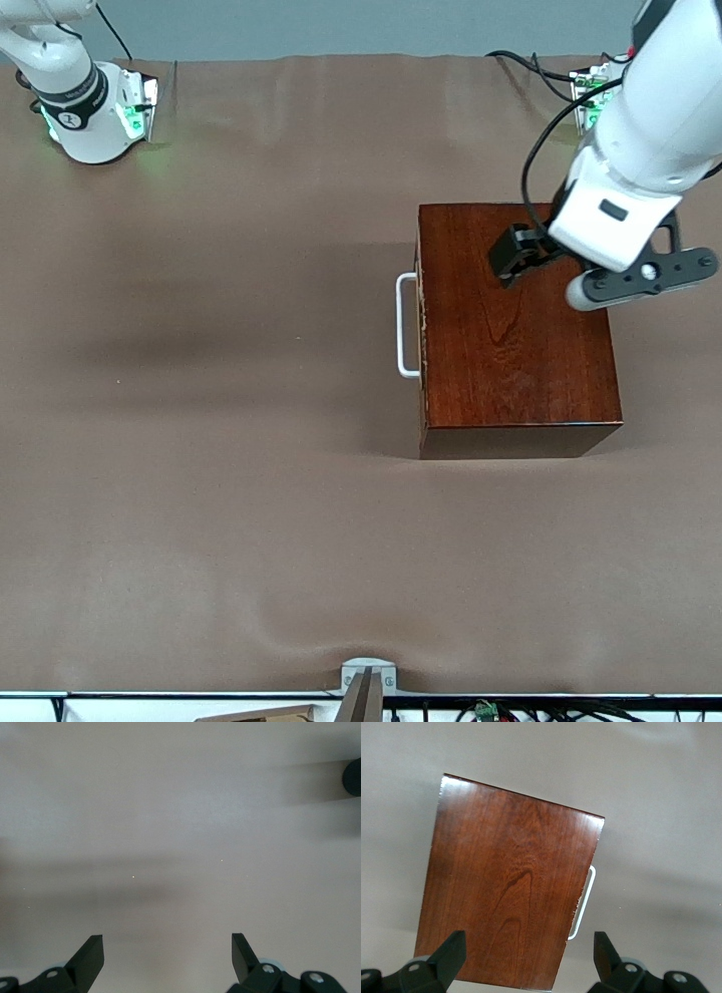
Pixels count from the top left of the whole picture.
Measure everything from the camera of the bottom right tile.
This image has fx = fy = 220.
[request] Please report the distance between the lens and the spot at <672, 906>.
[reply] roughly 64.5 cm
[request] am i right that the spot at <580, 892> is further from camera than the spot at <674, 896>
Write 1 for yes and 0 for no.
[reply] 0
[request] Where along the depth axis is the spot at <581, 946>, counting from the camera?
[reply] roughly 64.3 cm
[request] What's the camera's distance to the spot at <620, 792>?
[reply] roughly 56.1 cm
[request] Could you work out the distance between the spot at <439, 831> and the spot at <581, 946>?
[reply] roughly 50.7 cm
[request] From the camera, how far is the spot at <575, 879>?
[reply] roughly 37.3 cm
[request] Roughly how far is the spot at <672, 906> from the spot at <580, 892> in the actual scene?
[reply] roughly 42.2 cm
